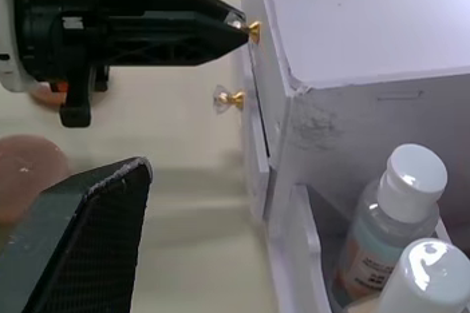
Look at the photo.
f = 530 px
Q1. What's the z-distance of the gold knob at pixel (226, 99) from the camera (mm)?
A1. approx. 321 millimetres

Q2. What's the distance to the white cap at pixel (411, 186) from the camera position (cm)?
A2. approx. 18.8 centimetres

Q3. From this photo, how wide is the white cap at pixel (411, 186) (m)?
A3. approx. 0.021 metres

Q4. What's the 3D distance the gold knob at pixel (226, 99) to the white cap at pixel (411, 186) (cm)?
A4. approx. 15.9 centimetres

